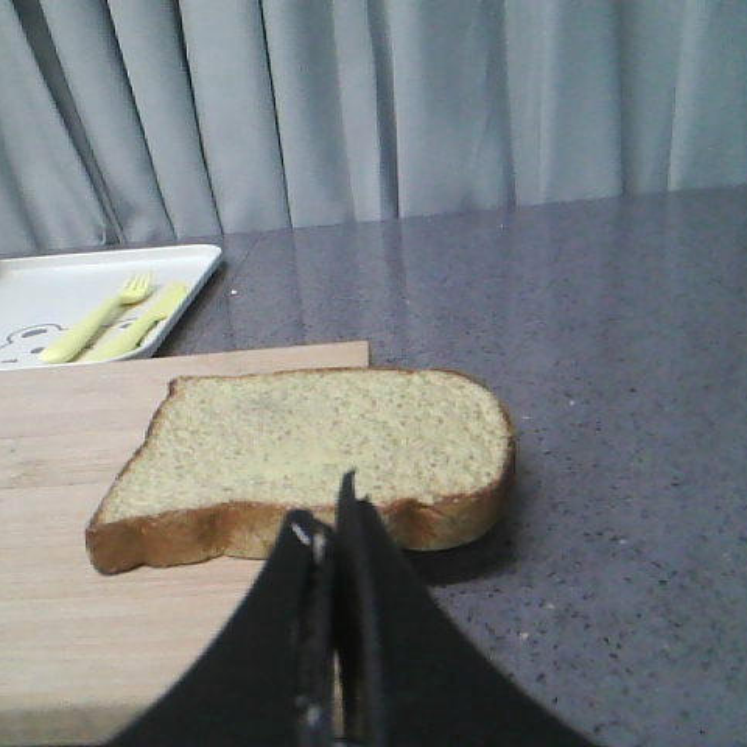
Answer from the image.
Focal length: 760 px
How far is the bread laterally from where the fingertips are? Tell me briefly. 0.2 cm left, approximately.
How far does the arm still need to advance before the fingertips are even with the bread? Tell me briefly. Approximately 14.6 cm.
